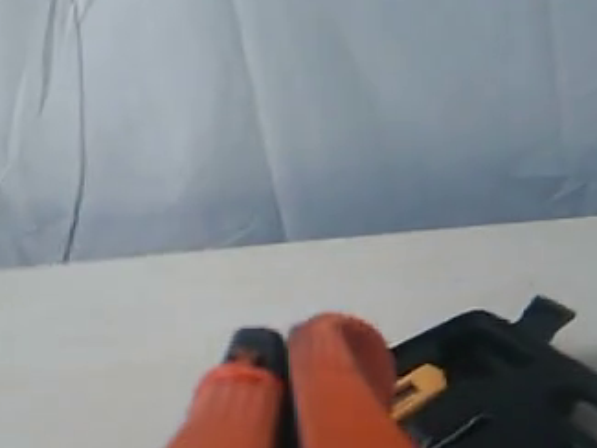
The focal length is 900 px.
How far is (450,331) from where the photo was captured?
0.52 meters

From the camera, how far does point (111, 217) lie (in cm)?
90.7

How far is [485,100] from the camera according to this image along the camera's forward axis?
0.75 metres

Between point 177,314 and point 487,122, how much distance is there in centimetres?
30.5

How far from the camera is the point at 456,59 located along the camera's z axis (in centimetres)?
74.2

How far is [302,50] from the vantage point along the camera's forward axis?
0.77m

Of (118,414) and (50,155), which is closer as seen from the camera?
(118,414)

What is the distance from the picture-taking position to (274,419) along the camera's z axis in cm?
9.3

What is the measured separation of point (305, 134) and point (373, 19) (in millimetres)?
126

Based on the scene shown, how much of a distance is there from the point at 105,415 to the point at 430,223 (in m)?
0.36

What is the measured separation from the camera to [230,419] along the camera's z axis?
0.301 feet

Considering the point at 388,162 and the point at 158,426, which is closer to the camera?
the point at 158,426

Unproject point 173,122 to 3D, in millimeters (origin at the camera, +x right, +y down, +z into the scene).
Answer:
(-117, -95, 838)

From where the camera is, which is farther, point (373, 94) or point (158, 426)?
point (373, 94)

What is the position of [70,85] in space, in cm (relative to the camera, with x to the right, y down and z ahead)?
(-21.5, -13.1, 84.5)

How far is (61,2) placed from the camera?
2.642 ft

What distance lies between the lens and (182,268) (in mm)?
730

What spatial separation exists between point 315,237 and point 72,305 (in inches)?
9.69

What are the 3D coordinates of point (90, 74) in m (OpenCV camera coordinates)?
(-0.194, -0.140, 0.835)

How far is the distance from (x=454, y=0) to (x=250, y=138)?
0.23 metres

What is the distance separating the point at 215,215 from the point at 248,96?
5.21 inches
